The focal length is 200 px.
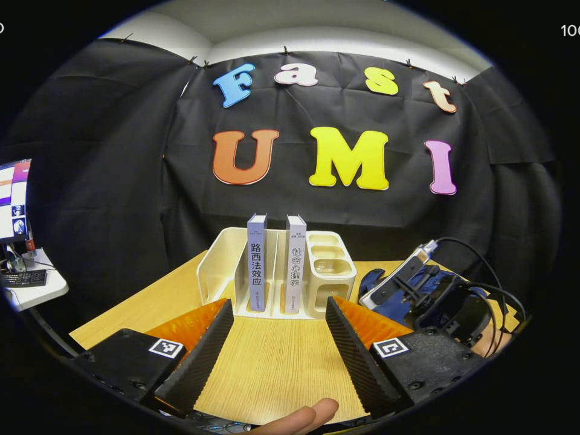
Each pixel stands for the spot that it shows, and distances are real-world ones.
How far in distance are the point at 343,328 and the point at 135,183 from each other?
96.6 cm

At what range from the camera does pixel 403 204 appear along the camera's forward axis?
2.584ft

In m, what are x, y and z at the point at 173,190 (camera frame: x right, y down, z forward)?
(-0.577, -0.155, 0.830)

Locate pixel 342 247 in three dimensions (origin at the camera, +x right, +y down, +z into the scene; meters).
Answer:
(0.146, 0.094, 0.518)

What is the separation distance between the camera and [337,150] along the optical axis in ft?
2.66

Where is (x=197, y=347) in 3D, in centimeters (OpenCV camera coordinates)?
(-4.7, 7.7, 7.0)

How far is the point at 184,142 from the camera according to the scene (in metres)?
0.81

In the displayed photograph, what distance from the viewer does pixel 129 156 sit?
61.0cm

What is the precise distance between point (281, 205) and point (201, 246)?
1.496 feet

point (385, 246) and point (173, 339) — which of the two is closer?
point (173, 339)

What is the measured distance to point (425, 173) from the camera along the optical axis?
2.477ft

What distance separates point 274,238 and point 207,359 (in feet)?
1.64

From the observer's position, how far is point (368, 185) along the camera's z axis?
0.81 meters

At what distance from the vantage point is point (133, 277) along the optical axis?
2.100 ft

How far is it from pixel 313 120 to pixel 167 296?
3.179ft

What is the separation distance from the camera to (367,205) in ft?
2.66

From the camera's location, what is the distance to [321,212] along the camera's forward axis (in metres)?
0.83

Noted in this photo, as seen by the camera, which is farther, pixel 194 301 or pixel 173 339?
pixel 194 301

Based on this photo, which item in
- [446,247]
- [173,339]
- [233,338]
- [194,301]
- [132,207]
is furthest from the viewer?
[446,247]

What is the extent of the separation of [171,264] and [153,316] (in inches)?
25.76

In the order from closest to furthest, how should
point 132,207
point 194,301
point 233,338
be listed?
point 233,338 < point 194,301 < point 132,207

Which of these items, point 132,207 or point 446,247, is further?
point 446,247

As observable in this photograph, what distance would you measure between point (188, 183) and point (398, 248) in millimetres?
1069
